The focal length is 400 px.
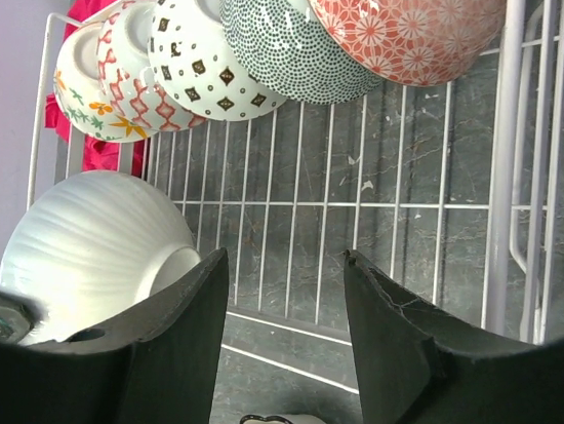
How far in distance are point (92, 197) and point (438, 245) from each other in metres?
0.212

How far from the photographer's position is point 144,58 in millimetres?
292

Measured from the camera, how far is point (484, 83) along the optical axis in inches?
10.07

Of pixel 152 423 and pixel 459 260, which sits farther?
pixel 459 260

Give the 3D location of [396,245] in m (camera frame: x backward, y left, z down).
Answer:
(-0.287, -0.083, 0.025)

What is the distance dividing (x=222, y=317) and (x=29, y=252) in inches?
4.84

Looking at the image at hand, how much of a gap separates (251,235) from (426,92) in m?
0.195

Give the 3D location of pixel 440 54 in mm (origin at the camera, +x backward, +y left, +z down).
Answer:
(-179, -71, -71)

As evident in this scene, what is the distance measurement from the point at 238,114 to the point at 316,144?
8.2 centimetres

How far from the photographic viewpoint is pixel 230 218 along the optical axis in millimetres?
400

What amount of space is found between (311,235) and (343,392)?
0.126m

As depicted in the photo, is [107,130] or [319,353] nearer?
[319,353]

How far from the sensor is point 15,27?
69.0 centimetres

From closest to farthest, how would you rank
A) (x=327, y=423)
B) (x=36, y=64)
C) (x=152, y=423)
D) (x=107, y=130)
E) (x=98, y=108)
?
(x=152, y=423)
(x=327, y=423)
(x=98, y=108)
(x=107, y=130)
(x=36, y=64)

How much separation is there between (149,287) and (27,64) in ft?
2.266

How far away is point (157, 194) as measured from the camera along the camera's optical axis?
238 millimetres

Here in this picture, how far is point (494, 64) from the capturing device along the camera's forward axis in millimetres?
253

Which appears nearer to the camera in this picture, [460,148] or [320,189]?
[460,148]

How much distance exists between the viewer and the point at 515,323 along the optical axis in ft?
0.771

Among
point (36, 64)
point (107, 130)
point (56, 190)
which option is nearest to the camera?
point (56, 190)

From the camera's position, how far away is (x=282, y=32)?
0.206m

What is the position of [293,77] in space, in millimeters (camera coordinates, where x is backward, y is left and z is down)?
(-222, -7, -74)

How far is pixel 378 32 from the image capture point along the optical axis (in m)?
0.173
